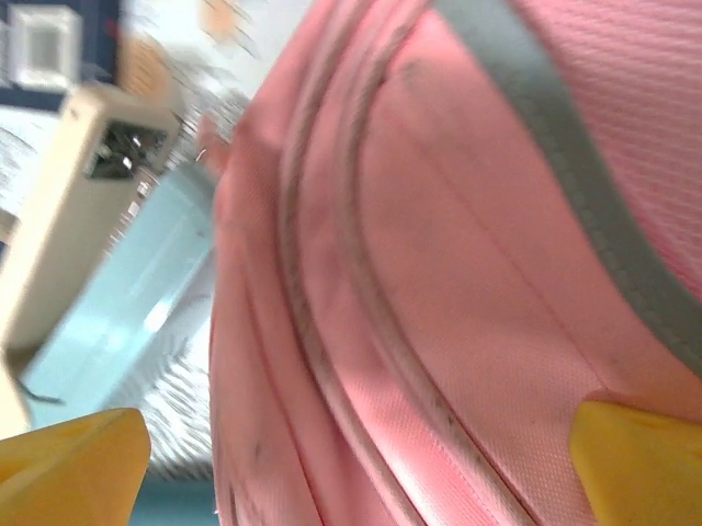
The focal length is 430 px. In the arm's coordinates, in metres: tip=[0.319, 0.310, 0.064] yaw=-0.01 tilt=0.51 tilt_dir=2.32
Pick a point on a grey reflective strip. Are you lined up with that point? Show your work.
Grey reflective strip: pixel (490, 30)
Where the gripper would land: (365, 418)
Offset right in the image ≈ 0.027 m
Offset up in the image ≈ 0.082 m
Image right, in the arm's axes = (cos(yaw), sin(yaw)) = (cos(-0.01), sin(-0.01)) = (1.000, -0.010)
Image up, in the arm's axes = (-sin(yaw), cos(yaw)) = (0.010, 1.000)
Move = offset right × image right + offset up × image up = 0.027 × (1.000, -0.010) + 0.082 × (0.010, 1.000) = (0.028, 0.082) m
New position = tip + move = (0.319, 0.310) + (0.028, 0.082) = (0.347, 0.392) m
Length of the move = √(0.028² + 0.082²) = 0.087 m
Lined up (within 0.02 m)? 0.087 ≥ 0.02, so no
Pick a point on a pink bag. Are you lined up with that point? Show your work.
Pink bag: pixel (459, 213)
Where the gripper would land: (365, 418)
Offset right in the image ≈ 0.021 m
Offset up in the image ≈ 0.046 m
Image right, in the arm's axes = (cos(yaw), sin(yaw)) = (cos(-0.01), sin(-0.01)) = (1.000, -0.010)
Image up, in the arm's axes = (-sin(yaw), cos(yaw)) = (0.010, 1.000)
Move = offset right × image right + offset up × image up = 0.021 × (1.000, -0.010) + 0.046 × (0.010, 1.000) = (0.021, 0.046) m
New position = tip + move = (0.319, 0.310) + (0.021, 0.046) = (0.340, 0.356) m
Length of the move = √(0.021² + 0.046²) = 0.051 m
Lined up (within 0.02 m)? 0.051 ≥ 0.02, so no
